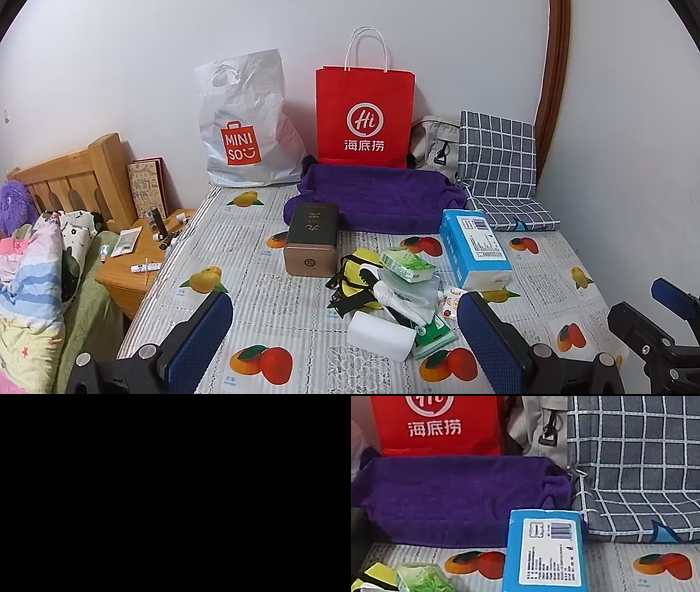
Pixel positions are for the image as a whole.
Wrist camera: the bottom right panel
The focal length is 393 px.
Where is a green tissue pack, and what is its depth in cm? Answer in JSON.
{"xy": [426, 586], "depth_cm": 40.6}
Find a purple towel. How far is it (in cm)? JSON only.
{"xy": [455, 494], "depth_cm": 65.2}
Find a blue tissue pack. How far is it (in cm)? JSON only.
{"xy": [546, 568], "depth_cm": 41.2}
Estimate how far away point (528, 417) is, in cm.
67.1
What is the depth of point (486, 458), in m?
0.687
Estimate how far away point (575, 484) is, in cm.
60.4
